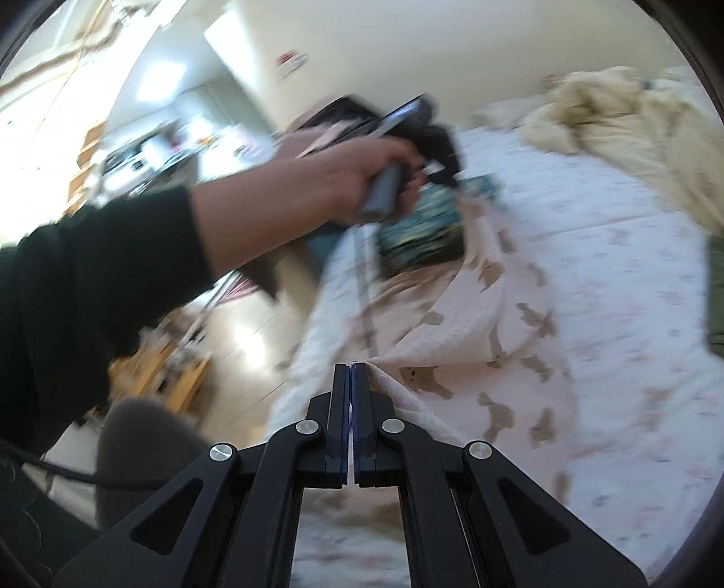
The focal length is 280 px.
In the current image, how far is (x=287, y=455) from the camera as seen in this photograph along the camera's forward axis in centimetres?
6.5

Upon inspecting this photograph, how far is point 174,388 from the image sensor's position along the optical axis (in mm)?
1312

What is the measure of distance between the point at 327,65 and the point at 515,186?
1299mm

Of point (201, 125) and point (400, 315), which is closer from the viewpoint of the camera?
point (400, 315)

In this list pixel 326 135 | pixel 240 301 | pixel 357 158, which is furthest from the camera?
pixel 240 301

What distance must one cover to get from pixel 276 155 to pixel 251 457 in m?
1.369

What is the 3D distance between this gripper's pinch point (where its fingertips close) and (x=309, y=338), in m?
0.433

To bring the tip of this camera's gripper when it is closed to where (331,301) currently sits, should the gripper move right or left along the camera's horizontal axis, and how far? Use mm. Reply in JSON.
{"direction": "left", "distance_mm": 47}

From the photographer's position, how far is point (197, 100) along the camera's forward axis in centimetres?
218.0

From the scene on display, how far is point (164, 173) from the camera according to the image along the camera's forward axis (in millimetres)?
2226

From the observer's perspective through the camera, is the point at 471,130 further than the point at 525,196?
Yes

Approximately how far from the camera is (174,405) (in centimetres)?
120.2

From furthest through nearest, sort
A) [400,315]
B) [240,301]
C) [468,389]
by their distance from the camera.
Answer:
[240,301], [400,315], [468,389]

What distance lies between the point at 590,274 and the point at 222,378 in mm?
1707

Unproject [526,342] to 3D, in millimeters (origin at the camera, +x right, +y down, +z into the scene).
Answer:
(233, 57, 319)

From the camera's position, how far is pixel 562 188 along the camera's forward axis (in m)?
0.500

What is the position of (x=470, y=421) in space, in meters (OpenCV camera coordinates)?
(0.140, 0.145, 0.287)

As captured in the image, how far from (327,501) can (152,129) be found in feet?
11.371

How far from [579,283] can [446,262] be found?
0.835 ft

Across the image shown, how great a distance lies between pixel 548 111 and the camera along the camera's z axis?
61.3 centimetres

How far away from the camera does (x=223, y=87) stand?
7.018ft

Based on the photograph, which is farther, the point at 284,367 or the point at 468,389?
the point at 284,367

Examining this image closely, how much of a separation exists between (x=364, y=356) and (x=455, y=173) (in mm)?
315

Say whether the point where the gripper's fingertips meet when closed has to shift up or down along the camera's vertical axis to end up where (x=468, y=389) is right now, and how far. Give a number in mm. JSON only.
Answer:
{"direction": "down", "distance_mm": 76}

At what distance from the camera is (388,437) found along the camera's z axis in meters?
0.074

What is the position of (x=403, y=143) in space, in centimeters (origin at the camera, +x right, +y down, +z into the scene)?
(5.7, -17.6, 27.3)

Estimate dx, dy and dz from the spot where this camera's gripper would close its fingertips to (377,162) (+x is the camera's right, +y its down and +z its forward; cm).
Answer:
(2.6, -18.4, 14.2)
